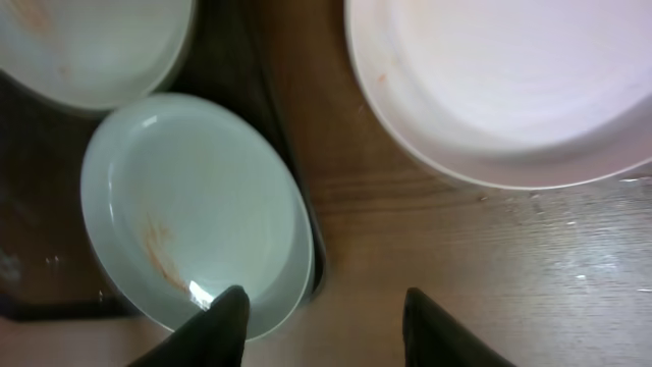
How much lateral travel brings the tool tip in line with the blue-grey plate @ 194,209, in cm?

Left by 10.1 centimetres

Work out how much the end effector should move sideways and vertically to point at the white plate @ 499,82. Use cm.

Right by 9.2 centimetres, up by 4.7 centimetres

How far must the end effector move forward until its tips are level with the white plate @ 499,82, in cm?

10.8 centimetres

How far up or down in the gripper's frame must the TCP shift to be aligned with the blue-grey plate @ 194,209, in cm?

Down by 5.4 centimetres

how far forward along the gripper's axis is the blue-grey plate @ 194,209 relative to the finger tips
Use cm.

15.1 centimetres

